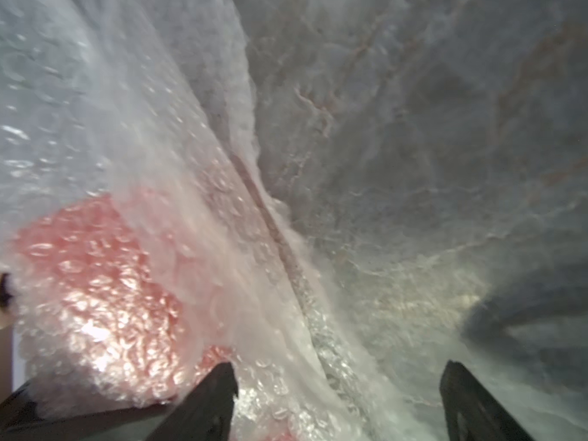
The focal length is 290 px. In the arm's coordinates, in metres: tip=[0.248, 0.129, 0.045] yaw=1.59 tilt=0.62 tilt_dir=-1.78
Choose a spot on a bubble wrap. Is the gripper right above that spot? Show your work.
Bubble wrap: pixel (114, 257)
Going straight down, the gripper lands at: (384, 322)
Error right in the image ≈ -0.098 m
Error up in the image ≈ 0.023 m
Image right, in the arm's axes = (cos(yaw), sin(yaw)) = (cos(1.59), sin(1.59)) = (-0.019, 1.000)
Image up, in the arm's axes = (-sin(yaw), cos(yaw)) = (-1.000, -0.019)
Move = error right × image right + error up × image up = -0.098 × (-0.019, 1.000) + 0.023 × (-1.000, -0.019) = (-0.021, -0.098) m
Goal = tip + move = (0.248, 0.129) + (-0.021, -0.098) = (0.227, 0.031) m
Length of the move = √((-0.021)² + (-0.098)²) = 0.100 m
Lined up (within 0.02 m)? 0.100 ≥ 0.02, so no
